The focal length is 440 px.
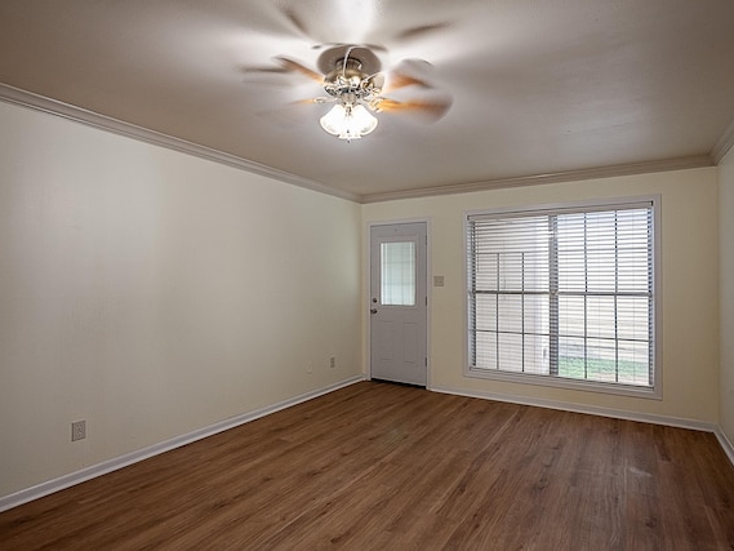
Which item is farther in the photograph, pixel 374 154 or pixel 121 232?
pixel 374 154

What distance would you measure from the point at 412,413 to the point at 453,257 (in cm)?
186

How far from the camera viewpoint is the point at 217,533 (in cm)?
237

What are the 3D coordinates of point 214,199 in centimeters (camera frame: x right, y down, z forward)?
(-132, -66, 384)

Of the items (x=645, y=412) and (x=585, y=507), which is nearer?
(x=585, y=507)

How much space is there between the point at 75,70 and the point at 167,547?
8.20 ft

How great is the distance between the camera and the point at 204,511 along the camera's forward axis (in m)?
2.59

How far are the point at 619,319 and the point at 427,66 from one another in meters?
3.31

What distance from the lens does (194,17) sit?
1.83 m

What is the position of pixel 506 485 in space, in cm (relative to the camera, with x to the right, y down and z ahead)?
(92, 139, 289)

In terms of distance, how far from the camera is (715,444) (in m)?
3.53

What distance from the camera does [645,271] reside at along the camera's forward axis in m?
4.13

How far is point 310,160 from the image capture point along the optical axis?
4060 mm

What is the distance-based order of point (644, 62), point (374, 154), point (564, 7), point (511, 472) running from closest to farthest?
point (564, 7), point (644, 62), point (511, 472), point (374, 154)

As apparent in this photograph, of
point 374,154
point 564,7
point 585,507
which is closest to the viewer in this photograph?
point 564,7

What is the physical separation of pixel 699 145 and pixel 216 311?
4230mm

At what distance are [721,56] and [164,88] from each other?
2900 mm

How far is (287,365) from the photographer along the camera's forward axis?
4612 mm

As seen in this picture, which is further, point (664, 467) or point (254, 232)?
point (254, 232)

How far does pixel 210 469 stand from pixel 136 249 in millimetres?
1670

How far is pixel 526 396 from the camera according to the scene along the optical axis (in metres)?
4.71

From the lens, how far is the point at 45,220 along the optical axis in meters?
2.76

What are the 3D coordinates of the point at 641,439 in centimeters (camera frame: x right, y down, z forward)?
(232, 138, 368)
